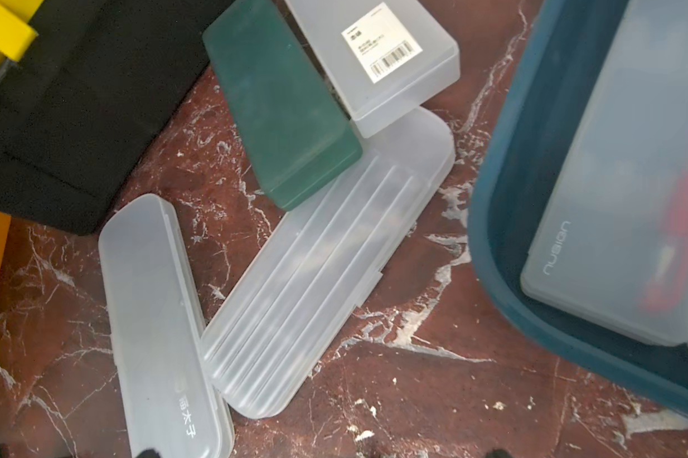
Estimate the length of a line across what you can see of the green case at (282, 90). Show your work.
Physical size ≈ 6.8 cm
Edge pixels: (234, 121), (315, 69)
Apparent size = √((315 - 234)² + (121 - 69)²) = 96 px
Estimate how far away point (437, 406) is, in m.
0.21
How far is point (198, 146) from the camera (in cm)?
34.4
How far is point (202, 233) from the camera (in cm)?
31.7
